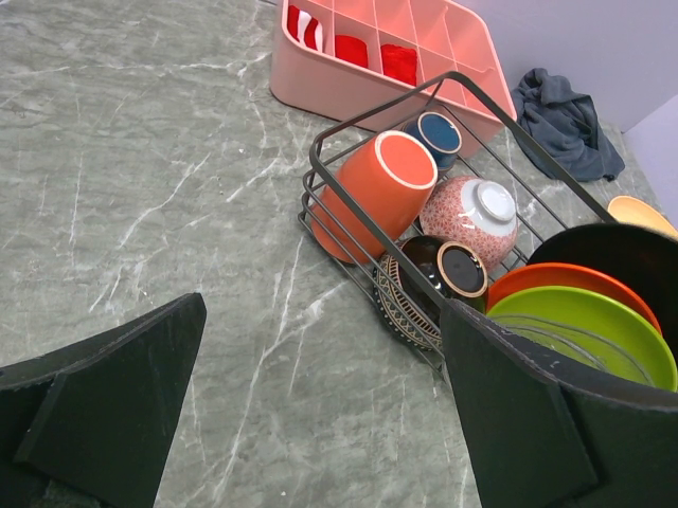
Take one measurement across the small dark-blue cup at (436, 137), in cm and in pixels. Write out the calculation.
True size: about 5.4 cm
Edge pixels: (419, 116), (454, 160)
Size in the image = sqrt((454 - 419)^2 + (160 - 116)^2) = 56 px
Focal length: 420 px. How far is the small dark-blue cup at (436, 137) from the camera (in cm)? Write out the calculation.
Depth = focal length * true size / size in the image = 420 * 5.4 / 56 = 40.5 cm
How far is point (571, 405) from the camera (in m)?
0.067
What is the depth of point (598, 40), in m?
0.682
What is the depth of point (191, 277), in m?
0.344
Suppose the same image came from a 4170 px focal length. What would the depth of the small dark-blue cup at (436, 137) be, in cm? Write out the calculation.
Depth = focal length * true size / size in the image = 4170 * 5.4 / 56 = 402.1 cm
